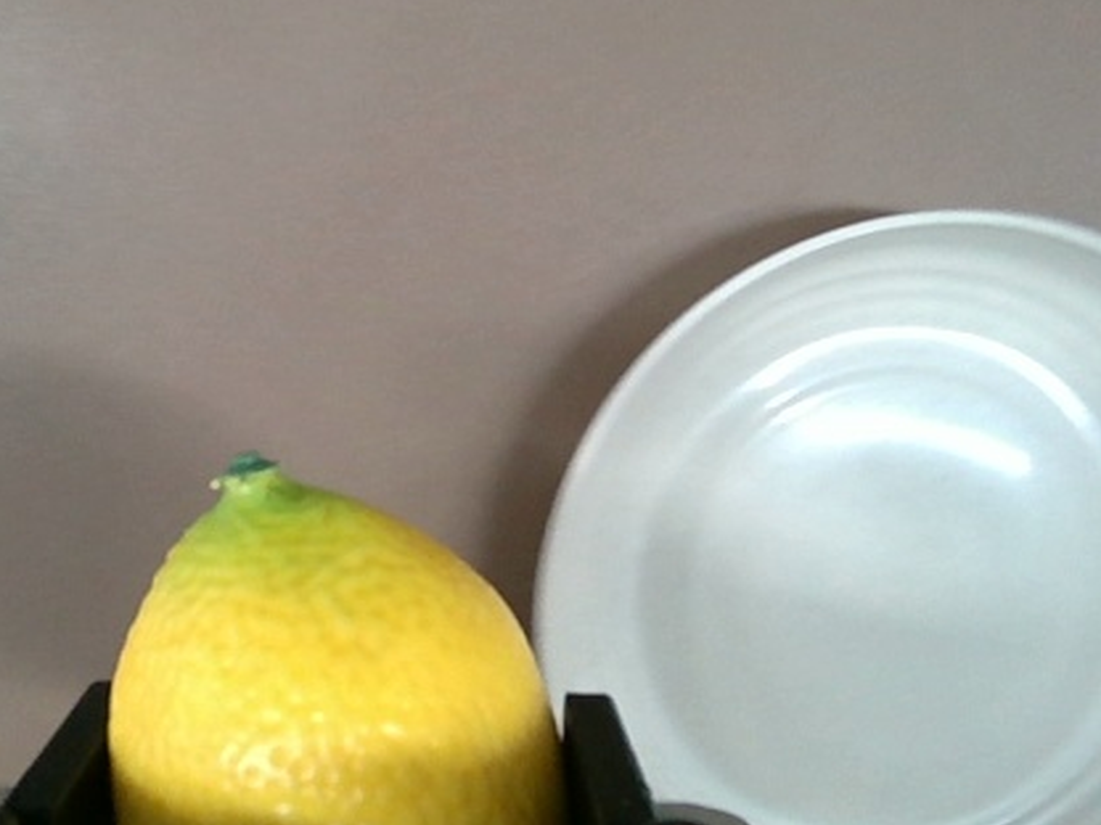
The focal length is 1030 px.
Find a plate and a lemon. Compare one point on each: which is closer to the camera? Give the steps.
Plate: pixel (898, 569), depth ≈ 26.9 cm
Lemon: pixel (334, 749), depth ≈ 12.3 cm
Compare the depths: 12.3 < 26.9
Answer: lemon
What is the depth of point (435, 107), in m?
0.259
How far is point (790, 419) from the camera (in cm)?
26.2
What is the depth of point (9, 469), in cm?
26.6
